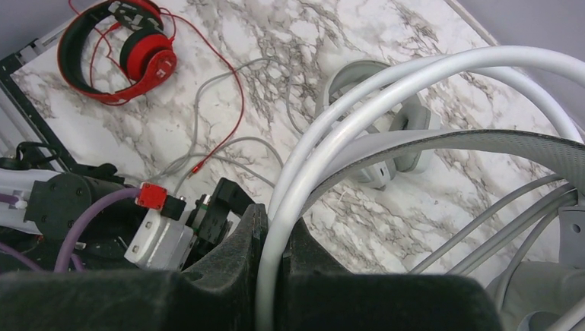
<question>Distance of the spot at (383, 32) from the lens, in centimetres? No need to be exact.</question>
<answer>62 cm</answer>
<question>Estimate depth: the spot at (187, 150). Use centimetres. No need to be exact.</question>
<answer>56 cm</answer>
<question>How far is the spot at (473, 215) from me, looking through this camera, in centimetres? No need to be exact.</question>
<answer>56 cm</answer>
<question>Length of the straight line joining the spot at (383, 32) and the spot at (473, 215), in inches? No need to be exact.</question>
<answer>14 in</answer>
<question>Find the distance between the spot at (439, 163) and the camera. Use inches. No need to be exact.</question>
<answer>23 in</answer>
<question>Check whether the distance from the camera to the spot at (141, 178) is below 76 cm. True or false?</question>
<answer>true</answer>
